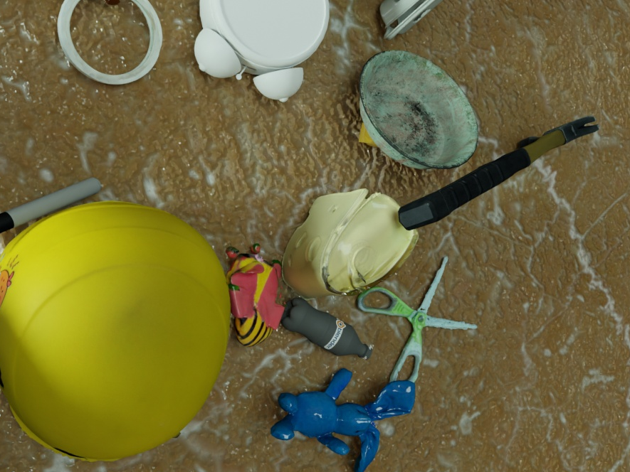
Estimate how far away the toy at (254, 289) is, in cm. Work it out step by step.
Endpoints: (252, 245), (262, 341)
Real span ≈ 9.7 cm
Apparent span = √((262 − 252)² + (341 − 245)²) = 97 px
Focal length ≈ 650 px
Distance from the camera = focal length × real span / apparent span = 650 × 9.7 / 97 = 65.0 cm
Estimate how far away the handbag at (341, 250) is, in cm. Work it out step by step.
Endpoints: (287, 243), (416, 243)
Real span ≈ 13.1 cm
Apparent span = 416 − 287 = 129 px
Distance from the camera = focal length × real span / apparent span = 650 × 13.1 / 129 = 66.0 cm
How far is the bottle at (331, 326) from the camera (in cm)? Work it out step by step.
Endpoints: (284, 308), (371, 355)
Real span ≈ 10.5 cm
Apparent span = √((371 − 284)² + (355 − 308)²) = 99 px
Distance from the camera = focal length × real span / apparent span = 650 × 10.5 / 99 = 68.9 cm
